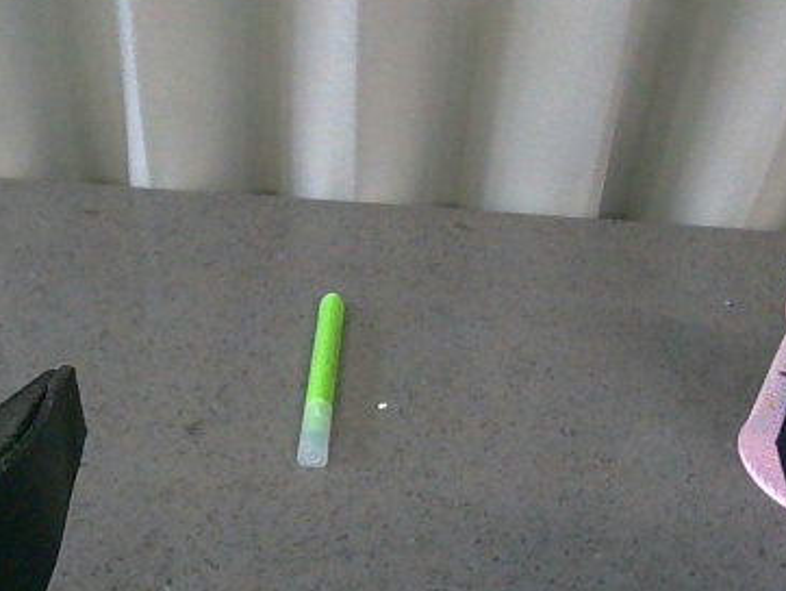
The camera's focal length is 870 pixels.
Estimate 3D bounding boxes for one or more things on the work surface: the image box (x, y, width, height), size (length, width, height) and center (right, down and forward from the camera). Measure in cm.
green marker: [297, 293, 48, 174], [12.5, 1.6, 1.7], [-4.0, 4.6, 50.7] cm

